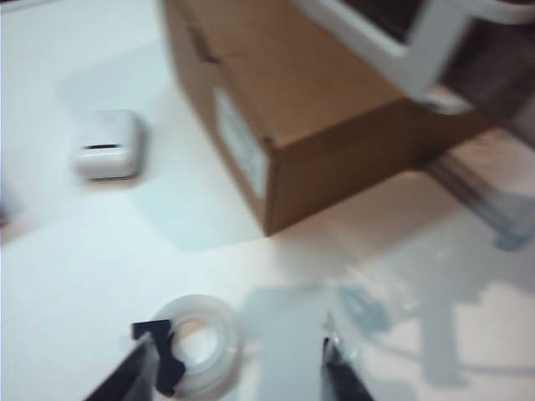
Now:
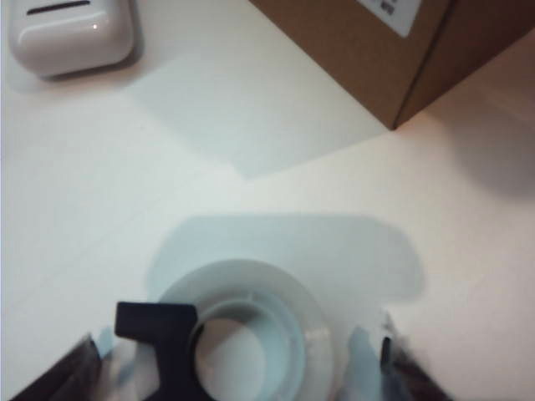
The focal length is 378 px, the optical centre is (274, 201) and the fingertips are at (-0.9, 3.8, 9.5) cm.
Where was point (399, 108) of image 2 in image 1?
[267, 225]
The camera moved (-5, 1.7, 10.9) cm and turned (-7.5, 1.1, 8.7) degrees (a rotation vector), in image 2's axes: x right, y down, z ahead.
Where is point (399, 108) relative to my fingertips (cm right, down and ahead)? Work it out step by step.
Same point in image 1: (267, 225)
Lens distortion: small
With the camera's turn undone = (267, 225) rotated by (7.5, -1.1, -8.7) degrees = (260, 177)
Parallax in x = 260 - 399 = -139 px
Pixels from centre = 260 - 274 = -14 px
Depth = (focal length * move right - pixels from centre * move ahead) / parallax = (378 * (-5) - (-14) * 10.9) / (-139) = (-1890 - (-152.6)) / (-139) = -1737.4 / (-139) = 12.5 cm
Right of the camera = (x - centre x) * depth / focal length = (399 - 274) * 12.5 / 378 = 4.1 cm
Down from the camera = (y - centre y) * depth / focal length = (108 - 201) * 12.5 / 378 = -3.1 cm
Offset = (right, down, depth) - fingertips = (4.1, -3.1, 12.5) - (-0.9, 3.8, 9.5) = (5.0, -6.9, 3.0) cm
Between the fingers? no
